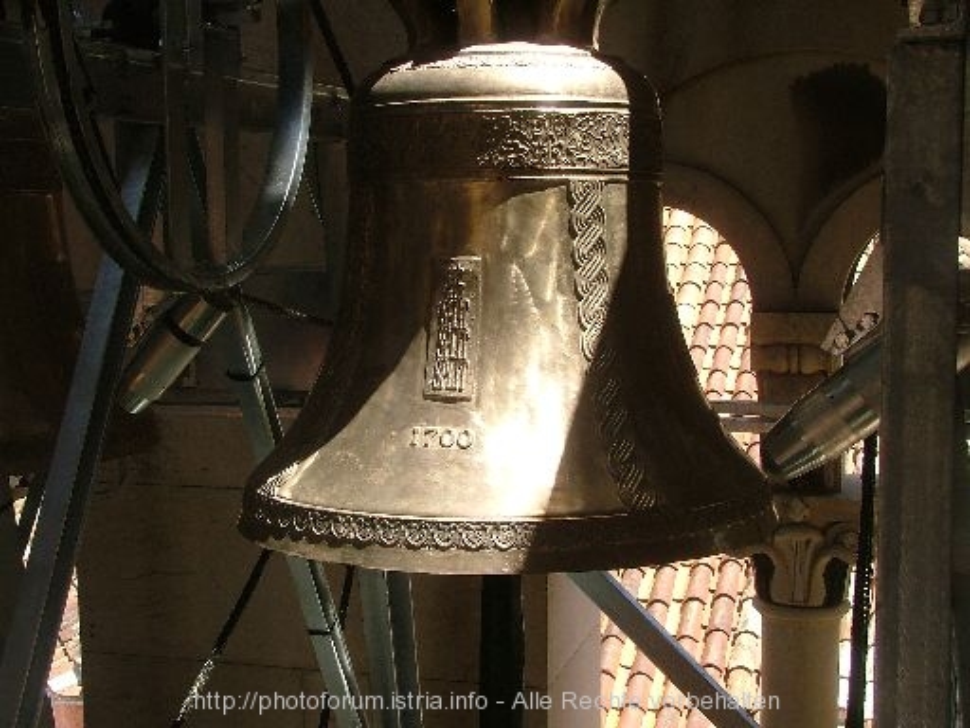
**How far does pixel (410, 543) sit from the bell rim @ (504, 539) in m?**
0.17

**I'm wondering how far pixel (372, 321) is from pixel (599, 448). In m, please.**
0.53

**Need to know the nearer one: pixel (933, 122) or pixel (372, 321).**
pixel (933, 122)

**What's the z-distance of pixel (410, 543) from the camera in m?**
4.22

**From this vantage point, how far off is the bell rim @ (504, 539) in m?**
4.20

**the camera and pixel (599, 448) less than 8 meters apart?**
yes

